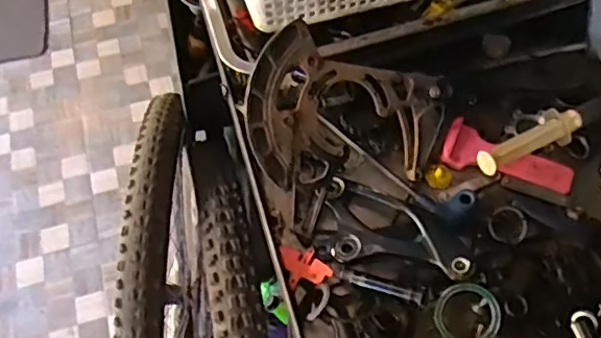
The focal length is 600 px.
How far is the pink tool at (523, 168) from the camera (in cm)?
56.9
